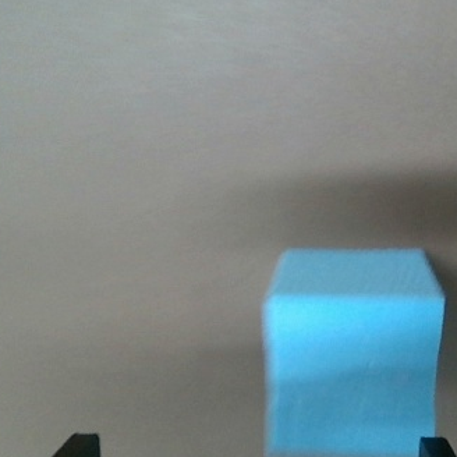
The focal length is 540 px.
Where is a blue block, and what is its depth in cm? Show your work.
Location: (351, 316)
Edges: (266, 356), (438, 356)
Size in pixels = 438 - 266 = 172 px
True size ≈ 5.3 cm
Distance = focal length * true size / size in pixels = 540 * 5.3 / 172 = 16.6 cm
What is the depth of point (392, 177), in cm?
22.3
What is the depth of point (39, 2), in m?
0.21
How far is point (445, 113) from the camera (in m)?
0.21
